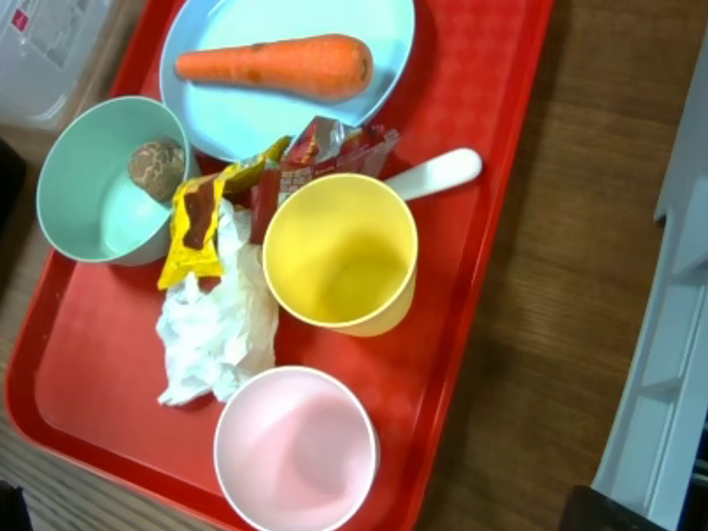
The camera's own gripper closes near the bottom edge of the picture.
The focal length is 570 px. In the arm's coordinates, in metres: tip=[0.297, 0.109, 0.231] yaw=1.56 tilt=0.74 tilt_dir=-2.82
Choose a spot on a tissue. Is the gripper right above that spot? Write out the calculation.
Tissue: pixel (216, 325)
Spot straight below the gripper: (408, 473)
Offset right in the image: about -0.098 m
Offset up in the image: about 0.079 m
Image right, in the arm's axes = (cos(yaw), sin(yaw)) = (cos(1.56), sin(1.56)) = (0.011, 1.000)
Image up, in the arm's axes = (-sin(yaw), cos(yaw)) = (-1.000, 0.011)
Move = offset right * image right + offset up * image up = -0.098 * (0.011, 1.000) + 0.079 * (-1.000, 0.011) = (-0.080, -0.097) m
New position = tip + move = (0.297, 0.109) + (-0.080, -0.097) = (0.217, 0.012) m
Distance to move = sqrt((-0.080)^2 + (-0.097)^2) = 0.126 m
Lined up (within 0.02 m)? 0.126 >= 0.02, so no
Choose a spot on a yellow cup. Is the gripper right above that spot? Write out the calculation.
Yellow cup: pixel (340, 235)
Spot straight below the gripper: (408, 473)
Offset right in the image: about -0.028 m
Offset up in the image: about 0.129 m
Image right, in the arm's axes = (cos(yaw), sin(yaw)) = (cos(1.56), sin(1.56)) = (0.011, 1.000)
Image up, in the arm's axes = (-sin(yaw), cos(yaw)) = (-1.000, 0.011)
Move = offset right * image right + offset up * image up = -0.028 * (0.011, 1.000) + 0.129 * (-1.000, 0.011) = (-0.129, -0.027) m
New position = tip + move = (0.297, 0.109) + (-0.129, -0.027) = (0.168, 0.082) m
Distance to move = sqrt((-0.129)^2 + (-0.027)^2) = 0.132 m
Lined up (within 0.02 m)? 0.132 >= 0.02, so no
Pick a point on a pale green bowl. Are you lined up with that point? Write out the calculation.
Pale green bowl: pixel (104, 223)
Spot straight below the gripper: (408, 473)
Offset right in the image: about -0.217 m
Offset up in the image: about 0.176 m
Image right, in the arm's axes = (cos(yaw), sin(yaw)) = (cos(1.56), sin(1.56)) = (0.011, 1.000)
Image up, in the arm's axes = (-sin(yaw), cos(yaw)) = (-1.000, 0.011)
Move = offset right * image right + offset up * image up = -0.217 * (0.011, 1.000) + 0.176 * (-1.000, 0.011) = (-0.178, -0.215) m
New position = tip + move = (0.297, 0.109) + (-0.178, -0.215) = (0.119, -0.106) m
Distance to move = sqrt((-0.178)^2 + (-0.215)^2) = 0.279 m
Lined up (within 0.02 m)? 0.279 >= 0.02, so no
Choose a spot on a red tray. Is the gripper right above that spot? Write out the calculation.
Red tray: pixel (84, 384)
Spot straight below the gripper: (408, 473)
Offset right in the image: about -0.222 m
Offset up in the image: about 0.056 m
Image right, in the arm's axes = (cos(yaw), sin(yaw)) = (cos(1.56), sin(1.56)) = (0.011, 1.000)
Image up, in the arm's axes = (-sin(yaw), cos(yaw)) = (-1.000, 0.011)
Move = offset right * image right + offset up * image up = -0.222 * (0.011, 1.000) + 0.056 * (-1.000, 0.011) = (-0.058, -0.221) m
New position = tip + move = (0.297, 0.109) + (-0.058, -0.221) = (0.239, -0.112) m
Distance to move = sqrt((-0.058)^2 + (-0.221)^2) = 0.228 m
Lined up (within 0.02 m)? 0.228 >= 0.02, so no
